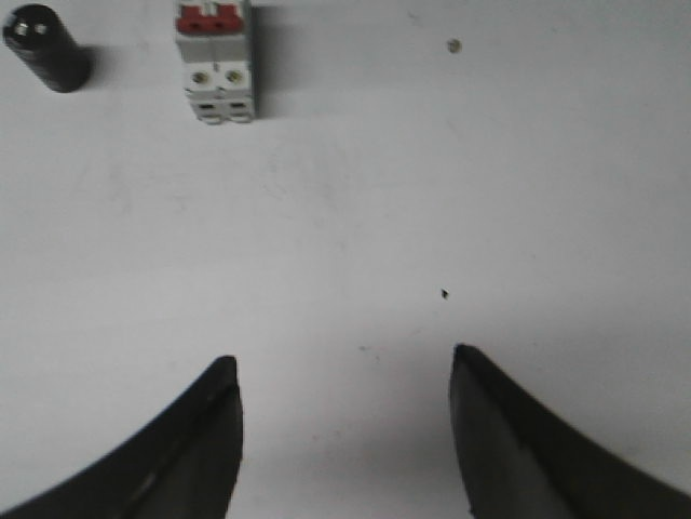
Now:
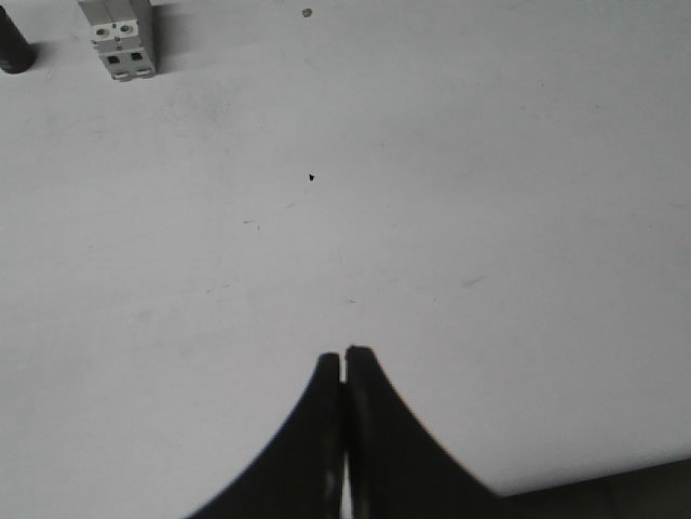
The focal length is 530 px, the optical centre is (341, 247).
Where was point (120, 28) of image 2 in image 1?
[225, 74]
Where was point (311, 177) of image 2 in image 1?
[444, 294]
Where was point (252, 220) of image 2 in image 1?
[374, 351]
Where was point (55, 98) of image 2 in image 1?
[122, 140]
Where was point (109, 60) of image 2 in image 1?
[201, 106]
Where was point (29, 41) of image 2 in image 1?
[80, 43]
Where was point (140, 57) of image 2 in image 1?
[242, 106]
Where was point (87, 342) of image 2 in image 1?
hidden
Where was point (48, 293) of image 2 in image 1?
[124, 429]
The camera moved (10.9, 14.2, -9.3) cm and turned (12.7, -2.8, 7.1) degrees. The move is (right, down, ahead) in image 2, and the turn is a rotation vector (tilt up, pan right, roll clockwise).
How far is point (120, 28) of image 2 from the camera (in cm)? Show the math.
Same point in image 1: (225, 74)
Lens distortion: small
Corrected for the turn = (225, 74) rotated by (-12.7, 2.8, -7.1) degrees = (244, 211)
Disparity in y = 211 - 28 = 183 px
Pixels from centre = 211 - 247 = -36 px
Depth = (focal length × move down - pixels from centre × move ahead) / disparity = (530 × 14.2 - (-36) × (-9.3)) / 183 = (7526 - 334.8) / 183 = 7191.2 / 183 = 39.3 cm
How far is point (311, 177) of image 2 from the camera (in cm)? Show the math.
Same point in image 1: (444, 294)
Lens distortion: small
Corrected for the turn = (444, 294) rotated by (-12.7, 2.8, -7.1) degrees = (489, 402)
Disparity in y = 402 - 177 = 225 px
Pixels from centre = 402 - 247 = 155 px
Depth = (focal length × move down - pixels from centre × move ahead) / disparity = (530 × 14.2 - 155 × (-9.3)) / 225 = (7526 - (-1441.5)) / 225 = 8967.5 / 225 = 39.9 cm
